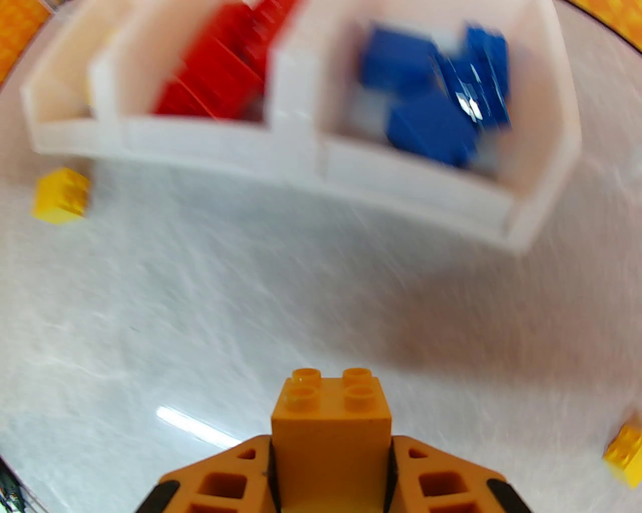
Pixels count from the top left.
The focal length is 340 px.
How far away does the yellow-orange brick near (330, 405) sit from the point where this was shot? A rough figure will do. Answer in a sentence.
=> The camera's distance to the yellow-orange brick near (330, 405) comes out to 9 centimetres.
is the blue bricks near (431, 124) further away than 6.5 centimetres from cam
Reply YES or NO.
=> YES
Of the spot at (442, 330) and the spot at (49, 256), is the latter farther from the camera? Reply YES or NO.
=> YES
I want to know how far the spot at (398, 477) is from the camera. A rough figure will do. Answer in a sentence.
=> From the lens, the spot at (398, 477) is about 7 centimetres away.
